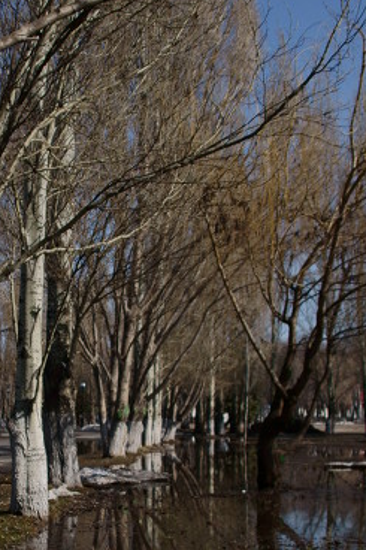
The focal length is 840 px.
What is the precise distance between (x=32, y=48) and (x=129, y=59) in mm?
2568

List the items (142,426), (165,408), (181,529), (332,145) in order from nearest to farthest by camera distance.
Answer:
(181,529), (332,145), (142,426), (165,408)

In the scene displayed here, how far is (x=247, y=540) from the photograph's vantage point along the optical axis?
1057 centimetres

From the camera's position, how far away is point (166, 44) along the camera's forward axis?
9.61 m

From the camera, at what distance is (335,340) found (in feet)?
49.4

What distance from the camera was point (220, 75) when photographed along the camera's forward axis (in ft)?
46.9

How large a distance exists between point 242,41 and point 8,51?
25.1ft

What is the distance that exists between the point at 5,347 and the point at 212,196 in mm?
25731

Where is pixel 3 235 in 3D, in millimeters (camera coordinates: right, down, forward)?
(-3329, -731, 15600)

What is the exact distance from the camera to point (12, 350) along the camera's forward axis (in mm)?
38983

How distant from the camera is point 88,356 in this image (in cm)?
2311

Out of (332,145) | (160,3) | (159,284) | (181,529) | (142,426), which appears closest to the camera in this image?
(160,3)

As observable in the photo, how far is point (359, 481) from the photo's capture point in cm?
1983

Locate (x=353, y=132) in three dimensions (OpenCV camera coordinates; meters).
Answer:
(2.61, -2.17, 13.55)

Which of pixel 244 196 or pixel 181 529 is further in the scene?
pixel 244 196

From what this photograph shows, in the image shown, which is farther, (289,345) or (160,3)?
(289,345)

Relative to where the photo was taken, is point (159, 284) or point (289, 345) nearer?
point (289, 345)

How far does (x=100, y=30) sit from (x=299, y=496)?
10811 mm

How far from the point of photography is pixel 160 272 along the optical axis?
2083cm

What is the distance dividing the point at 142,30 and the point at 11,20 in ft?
4.73

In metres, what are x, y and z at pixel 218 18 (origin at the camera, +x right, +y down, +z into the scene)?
(0.51, -3.77, 13.02)

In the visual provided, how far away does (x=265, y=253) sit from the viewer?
583 inches

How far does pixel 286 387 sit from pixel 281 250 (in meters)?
2.83
